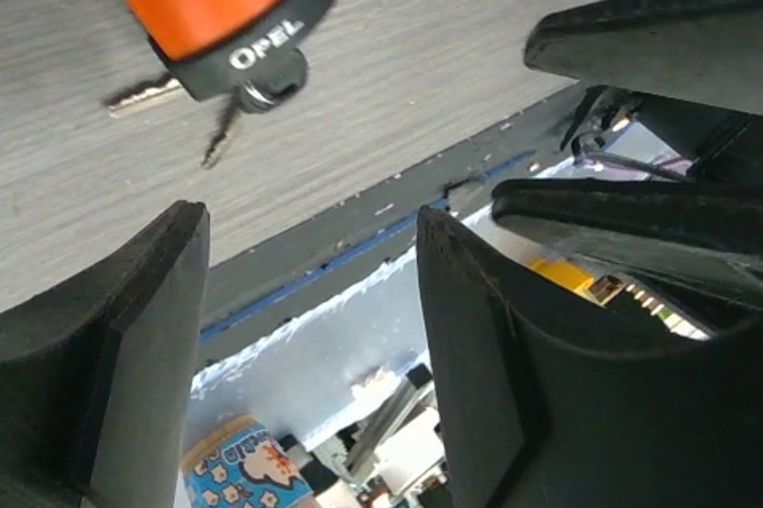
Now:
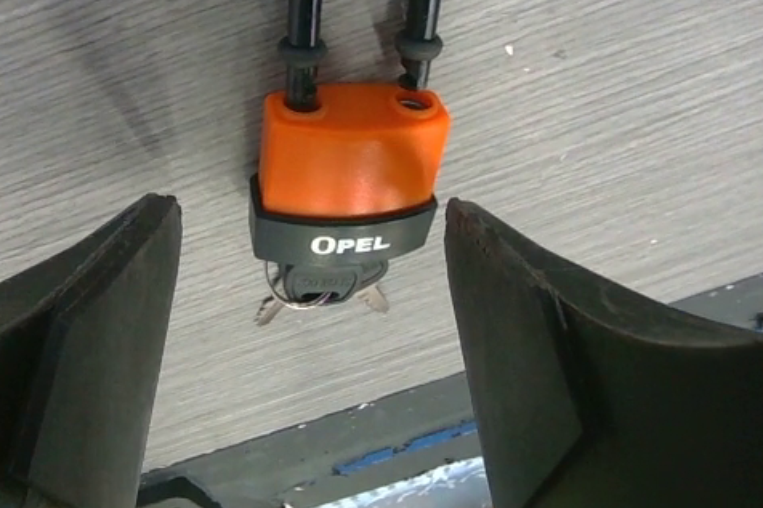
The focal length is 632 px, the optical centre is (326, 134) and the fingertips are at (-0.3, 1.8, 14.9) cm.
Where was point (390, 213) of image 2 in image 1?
out of view
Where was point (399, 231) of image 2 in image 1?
[301, 5]
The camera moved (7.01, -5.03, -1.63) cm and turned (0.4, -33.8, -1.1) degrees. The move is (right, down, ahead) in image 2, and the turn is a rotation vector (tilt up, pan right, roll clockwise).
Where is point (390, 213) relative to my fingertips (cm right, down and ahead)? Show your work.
In image 1: out of view, so can't triangulate
Estimated depth ≈ 15.1 cm
Right of the camera = (x - centre x) · depth / focal length = (390 - 326) · 15.1 / 632 = 1.5 cm
Down from the camera = (y - centre y) · depth / focal length = (213 - 134) · 15.1 / 632 = 1.9 cm
Offset = (right, down, depth) - fingertips = (1.5, 1.9, 15.1) - (-0.3, 1.8, 14.9) = (1.8, 0.1, 0.2) cm
Would closing now pinch that exact spot? yes
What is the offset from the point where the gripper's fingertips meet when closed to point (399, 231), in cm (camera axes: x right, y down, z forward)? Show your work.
In image 1: (301, 5)
Lens distortion: small
Corrected for the turn = (301, 5) rotated by (-0.4, 33.8, 1.1) degrees = (717, -9)
Disparity in x = 717 - 399 = 318 px
Pixels from centre = 717 - 326 = 391 px
Depth = (focal length · move right - pixels from centre · move ahead) / disparity = (632 · 7.01 - 391 · (-1.63)) / 318 = (4430.32 - (-637.33)) / 318 = 5067.65 / 318 = 15.9 cm
Right of the camera = (x - centre x) · depth / focal length = (399 - 326) · 15.9 / 632 = 1.8 cm
Down from the camera = (y - centre y) · depth / focal length = (231 - 134) · 15.9 / 632 = 2.4 cm
Offset = (right, down, depth) - fingertips = (1.8, 2.4, 15.9) - (-0.3, 1.8, 14.9) = (2.1, 0.6, 1.0) cm
Would closing now pinch that exact spot? maybe
